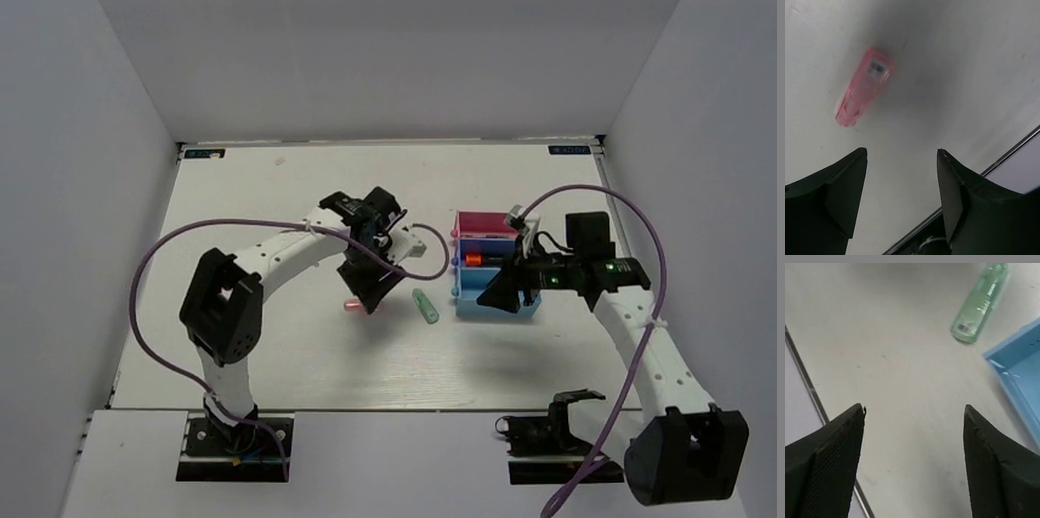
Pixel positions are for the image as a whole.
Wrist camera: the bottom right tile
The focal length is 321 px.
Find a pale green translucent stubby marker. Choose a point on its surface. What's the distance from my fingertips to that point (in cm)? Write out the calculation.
Where the fingertips would meet: pixel (913, 412), depth: about 14.9 cm
Pale green translucent stubby marker: pixel (980, 300), depth: about 30.6 cm
Forward = object depth - fingertip depth = 30.6 - 14.9 = 15.7 cm
Right of the fingertips: about 5.8 cm
Down from the fingertips: about -8.9 cm
Distance = sqrt(forward^2 + right^2 + down^2) = sqrt(15.7^2 + 5.8^2 + (-8.9)^2) = 19.0 cm
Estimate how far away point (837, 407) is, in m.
0.376
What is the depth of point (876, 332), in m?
0.364
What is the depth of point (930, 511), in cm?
31.8
